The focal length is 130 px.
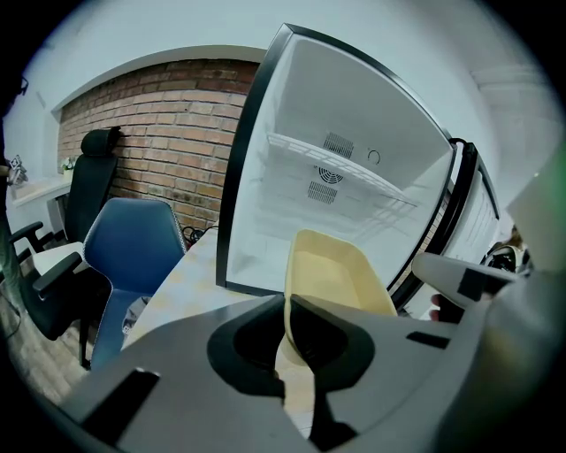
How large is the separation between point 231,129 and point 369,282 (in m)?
0.678

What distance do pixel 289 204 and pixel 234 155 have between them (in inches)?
10.48

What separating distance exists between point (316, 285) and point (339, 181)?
33.3 cm

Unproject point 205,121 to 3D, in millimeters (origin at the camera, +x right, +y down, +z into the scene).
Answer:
(-345, -466, 444)

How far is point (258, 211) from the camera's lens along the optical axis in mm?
405

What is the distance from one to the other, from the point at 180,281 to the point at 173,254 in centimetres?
22.8

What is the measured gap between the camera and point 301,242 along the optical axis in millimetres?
191

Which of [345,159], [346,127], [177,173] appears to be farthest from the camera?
[177,173]

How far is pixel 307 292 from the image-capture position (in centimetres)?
14.8

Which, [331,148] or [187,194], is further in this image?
[187,194]

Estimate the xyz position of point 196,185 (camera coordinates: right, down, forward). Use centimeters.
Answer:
(-41.6, -20.1, 55.4)

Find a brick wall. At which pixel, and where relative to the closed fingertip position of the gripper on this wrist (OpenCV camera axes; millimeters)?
[172, 142], offset (-534, -454, 347)

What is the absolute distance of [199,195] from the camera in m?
0.574

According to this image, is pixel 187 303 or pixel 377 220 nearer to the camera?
pixel 187 303

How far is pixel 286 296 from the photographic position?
0.101 meters

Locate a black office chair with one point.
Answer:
[89,186]

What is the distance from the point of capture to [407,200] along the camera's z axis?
0.254 meters

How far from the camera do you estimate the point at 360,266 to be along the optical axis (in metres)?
0.172

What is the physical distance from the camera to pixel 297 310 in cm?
9.0
